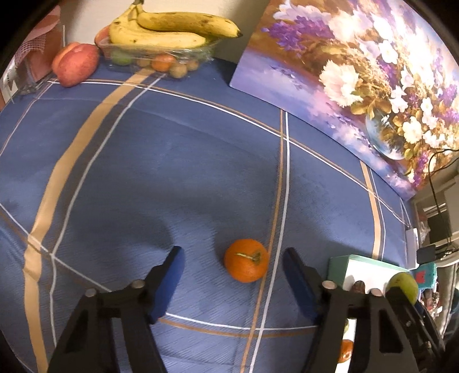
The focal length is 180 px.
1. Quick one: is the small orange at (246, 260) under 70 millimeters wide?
Yes.
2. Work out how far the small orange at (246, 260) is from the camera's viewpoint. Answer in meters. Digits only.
0.124
